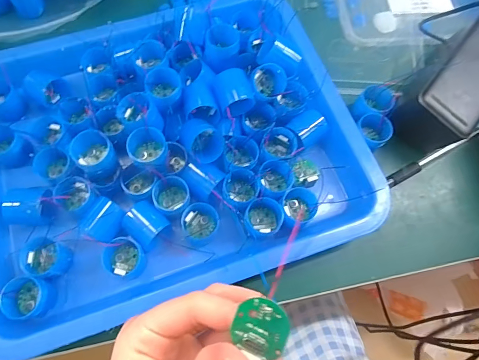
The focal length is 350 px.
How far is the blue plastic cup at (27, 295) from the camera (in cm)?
26.2
